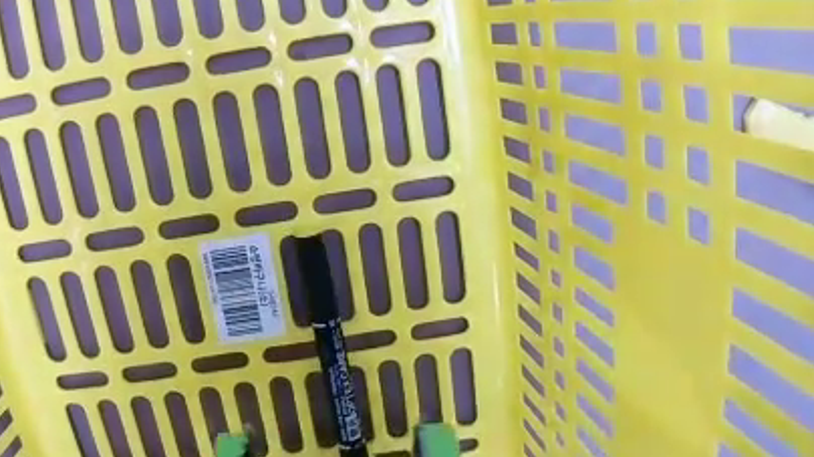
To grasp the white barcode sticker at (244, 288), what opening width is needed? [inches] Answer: Maybe 1.0 inches.
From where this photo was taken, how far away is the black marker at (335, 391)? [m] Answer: Looks like 0.260 metres.
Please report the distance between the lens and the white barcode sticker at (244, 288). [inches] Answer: I'd estimate 10.2 inches.
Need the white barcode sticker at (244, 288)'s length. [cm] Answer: I'd guess 3.8 centimetres.
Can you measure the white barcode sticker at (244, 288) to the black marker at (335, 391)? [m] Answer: About 0.049 metres apart.
